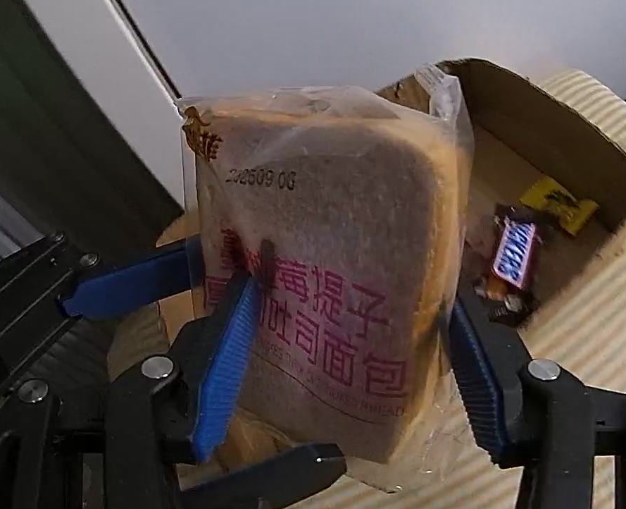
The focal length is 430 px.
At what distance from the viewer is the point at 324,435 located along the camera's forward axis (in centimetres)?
11.8

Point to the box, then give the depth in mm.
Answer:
[553,123], 226 mm

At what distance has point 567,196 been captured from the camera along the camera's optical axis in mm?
235

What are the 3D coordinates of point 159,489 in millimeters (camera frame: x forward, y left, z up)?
(55, 23, -36)

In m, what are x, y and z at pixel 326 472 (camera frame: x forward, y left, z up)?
(0.080, -0.002, -0.045)

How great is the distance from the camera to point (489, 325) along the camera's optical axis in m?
0.092

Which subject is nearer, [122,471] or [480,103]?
[122,471]

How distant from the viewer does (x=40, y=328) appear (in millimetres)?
119

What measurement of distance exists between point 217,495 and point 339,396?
0.045m

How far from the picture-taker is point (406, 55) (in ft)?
0.877

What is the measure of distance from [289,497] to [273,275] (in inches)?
2.21

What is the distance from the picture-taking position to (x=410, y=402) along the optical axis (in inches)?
4.05

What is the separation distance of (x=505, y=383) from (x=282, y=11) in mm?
221

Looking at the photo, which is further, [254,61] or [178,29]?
[254,61]

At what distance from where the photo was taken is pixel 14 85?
0.299 metres

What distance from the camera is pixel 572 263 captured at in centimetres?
22.2

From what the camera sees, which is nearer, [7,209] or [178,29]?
[178,29]

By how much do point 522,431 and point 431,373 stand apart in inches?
1.47
